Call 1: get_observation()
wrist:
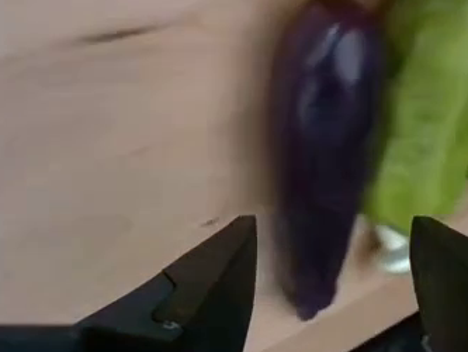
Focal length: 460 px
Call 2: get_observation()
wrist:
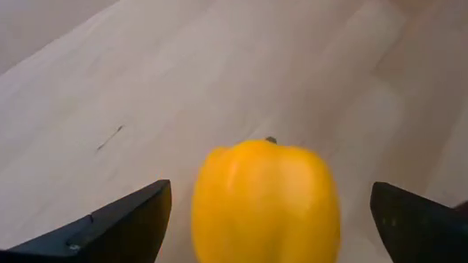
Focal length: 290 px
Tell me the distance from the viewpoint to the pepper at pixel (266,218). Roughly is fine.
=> 13 centimeters
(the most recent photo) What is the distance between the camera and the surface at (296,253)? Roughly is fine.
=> 13 centimeters
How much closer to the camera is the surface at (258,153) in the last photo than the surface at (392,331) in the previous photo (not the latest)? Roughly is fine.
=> 17 centimeters
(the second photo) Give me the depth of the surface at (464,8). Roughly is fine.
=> 36 centimeters
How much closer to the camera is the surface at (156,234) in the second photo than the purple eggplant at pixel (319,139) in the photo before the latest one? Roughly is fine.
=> 7 centimeters
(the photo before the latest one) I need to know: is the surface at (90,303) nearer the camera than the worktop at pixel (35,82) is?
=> no
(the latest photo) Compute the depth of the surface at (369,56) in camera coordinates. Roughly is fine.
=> 28 centimeters
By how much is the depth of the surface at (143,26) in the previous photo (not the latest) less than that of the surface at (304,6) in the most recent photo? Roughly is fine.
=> 12 centimeters
